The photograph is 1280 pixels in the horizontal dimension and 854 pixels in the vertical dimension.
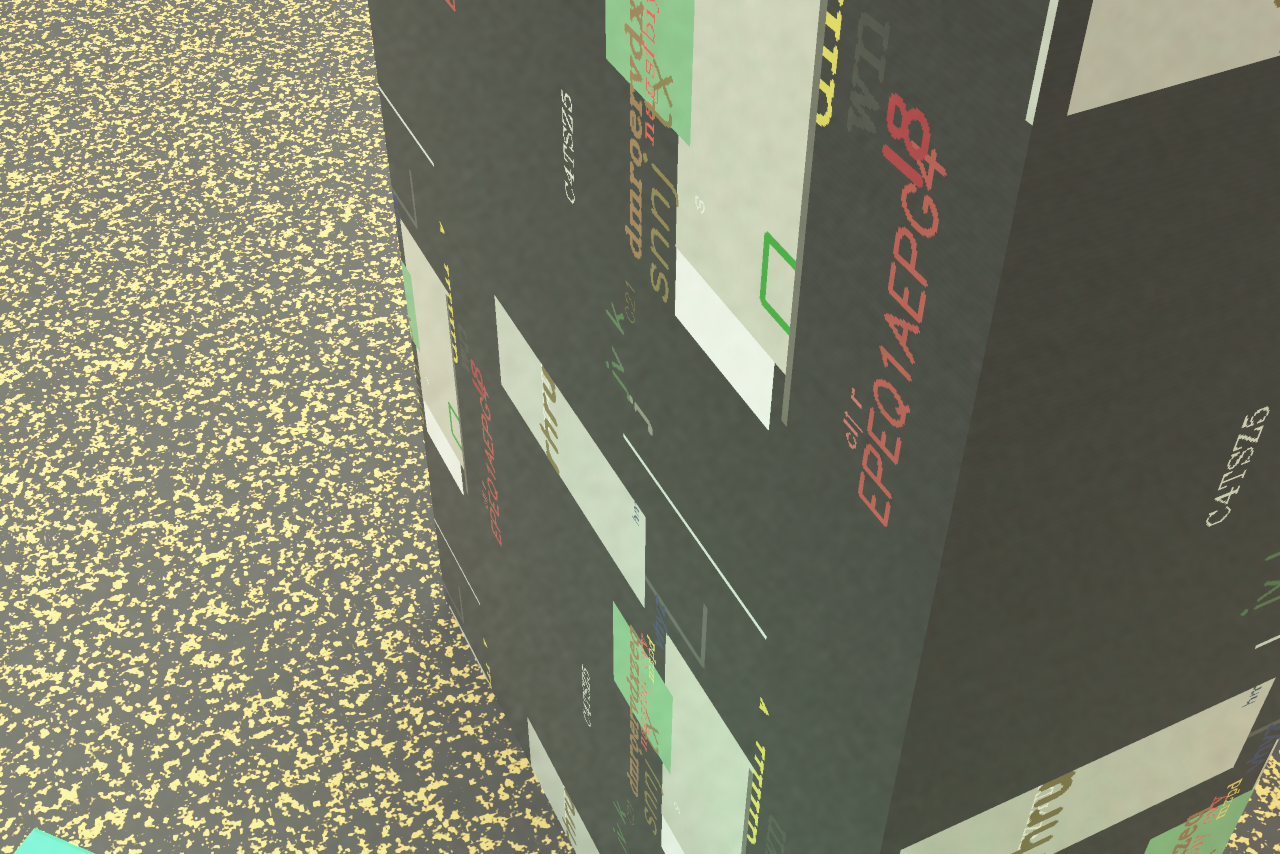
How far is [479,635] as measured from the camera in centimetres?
30.6

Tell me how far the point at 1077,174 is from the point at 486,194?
120 millimetres

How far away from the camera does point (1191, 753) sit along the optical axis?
0.557 feet

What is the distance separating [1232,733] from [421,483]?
8.75 inches

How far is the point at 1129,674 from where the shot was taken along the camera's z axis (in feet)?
0.489

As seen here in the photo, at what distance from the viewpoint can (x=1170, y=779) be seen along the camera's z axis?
172mm

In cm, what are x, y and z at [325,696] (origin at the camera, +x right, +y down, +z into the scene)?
(-6.5, 5.6, 31.1)

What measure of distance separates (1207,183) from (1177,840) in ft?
0.361

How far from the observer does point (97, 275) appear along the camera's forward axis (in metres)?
0.417

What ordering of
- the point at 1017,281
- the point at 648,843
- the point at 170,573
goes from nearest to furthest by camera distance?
the point at 1017,281 → the point at 648,843 → the point at 170,573

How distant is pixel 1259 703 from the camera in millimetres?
169

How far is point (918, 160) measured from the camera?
10.5 cm

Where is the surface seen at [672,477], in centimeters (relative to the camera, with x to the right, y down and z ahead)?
(0.4, 0.6, 17.1)

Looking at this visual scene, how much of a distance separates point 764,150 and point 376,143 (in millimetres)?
360

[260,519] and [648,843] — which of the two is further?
[260,519]

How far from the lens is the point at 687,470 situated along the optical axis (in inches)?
6.54

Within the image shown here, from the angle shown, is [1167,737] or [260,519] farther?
[260,519]

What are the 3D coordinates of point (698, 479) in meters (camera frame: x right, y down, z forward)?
(0.006, 0.006, 0.164)

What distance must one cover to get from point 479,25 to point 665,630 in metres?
0.080

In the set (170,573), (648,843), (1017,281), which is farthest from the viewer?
(170,573)

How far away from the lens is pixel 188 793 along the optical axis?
0.963 ft

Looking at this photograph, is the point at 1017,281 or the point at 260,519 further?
the point at 260,519

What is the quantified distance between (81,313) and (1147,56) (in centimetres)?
36.1
